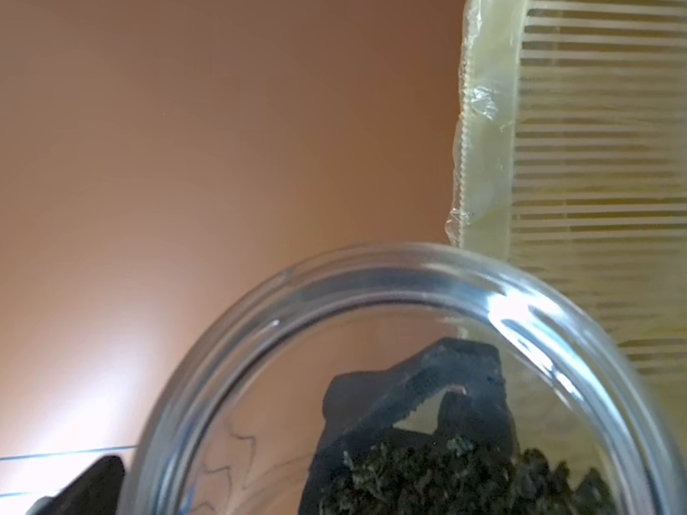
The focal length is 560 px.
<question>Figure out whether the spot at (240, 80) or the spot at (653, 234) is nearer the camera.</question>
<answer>the spot at (653, 234)</answer>
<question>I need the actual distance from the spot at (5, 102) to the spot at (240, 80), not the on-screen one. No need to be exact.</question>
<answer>213 mm</answer>
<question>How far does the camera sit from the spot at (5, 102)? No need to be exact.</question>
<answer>551 mm</answer>
